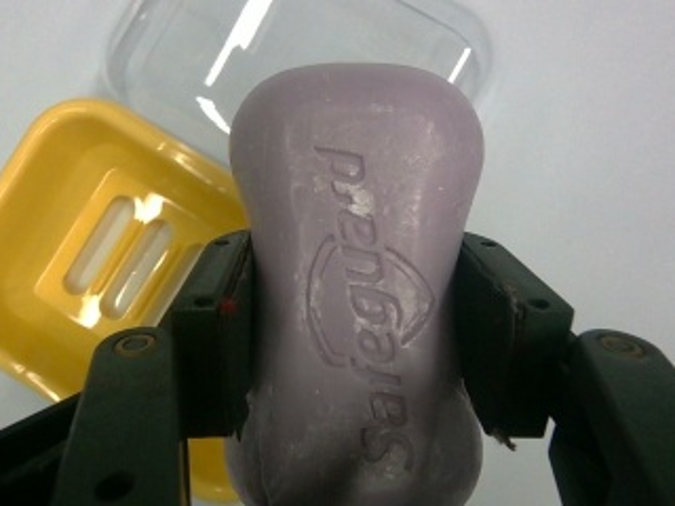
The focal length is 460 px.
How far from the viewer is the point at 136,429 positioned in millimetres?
54

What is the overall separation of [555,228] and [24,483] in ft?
0.61

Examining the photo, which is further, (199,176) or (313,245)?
(199,176)

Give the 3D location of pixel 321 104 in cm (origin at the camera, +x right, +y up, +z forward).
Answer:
(-0.3, 2.8, 8.7)

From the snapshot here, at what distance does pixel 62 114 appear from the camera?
142mm

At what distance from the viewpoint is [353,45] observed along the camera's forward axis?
0.607ft

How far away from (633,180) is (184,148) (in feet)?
0.57

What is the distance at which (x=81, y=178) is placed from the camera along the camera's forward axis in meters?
0.16

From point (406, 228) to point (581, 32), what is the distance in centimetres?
15.9

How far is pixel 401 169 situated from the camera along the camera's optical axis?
87mm

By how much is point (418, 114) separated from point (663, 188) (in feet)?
0.50

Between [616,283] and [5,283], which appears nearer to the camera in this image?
[5,283]

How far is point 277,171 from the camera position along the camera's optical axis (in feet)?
0.29

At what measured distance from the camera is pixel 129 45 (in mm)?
180

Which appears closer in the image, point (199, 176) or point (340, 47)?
point (199, 176)

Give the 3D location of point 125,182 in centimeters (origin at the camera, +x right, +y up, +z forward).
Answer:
(-8.1, 2.7, 16.8)

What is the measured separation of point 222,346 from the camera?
0.239ft

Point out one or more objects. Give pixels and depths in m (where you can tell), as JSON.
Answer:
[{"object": "lilac soap bar", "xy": [357, 285]}, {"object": "yellow soap dish", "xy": [60, 277], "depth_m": 0.166}, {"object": "clear plastic lid", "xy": [209, 64]}]
